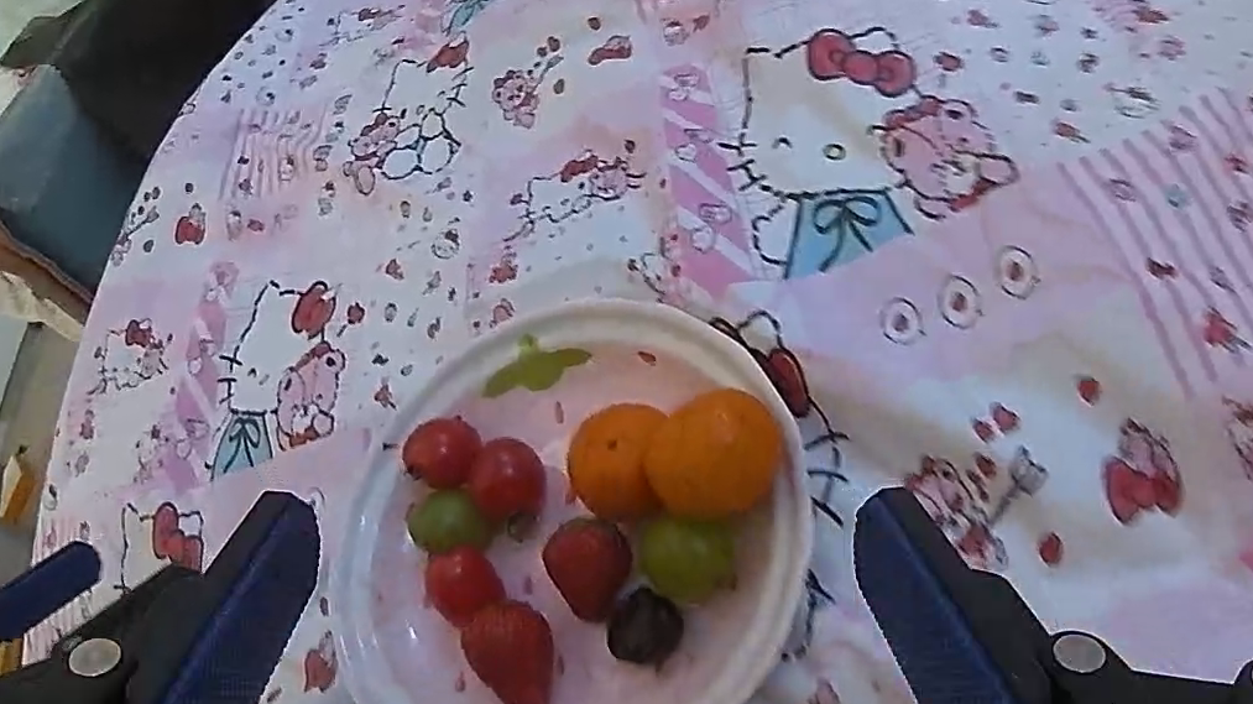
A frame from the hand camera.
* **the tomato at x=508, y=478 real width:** 30mm.
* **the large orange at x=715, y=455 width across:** 45mm.
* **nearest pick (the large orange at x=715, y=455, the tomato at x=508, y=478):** The large orange.
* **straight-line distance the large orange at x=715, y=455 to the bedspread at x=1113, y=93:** 207mm.
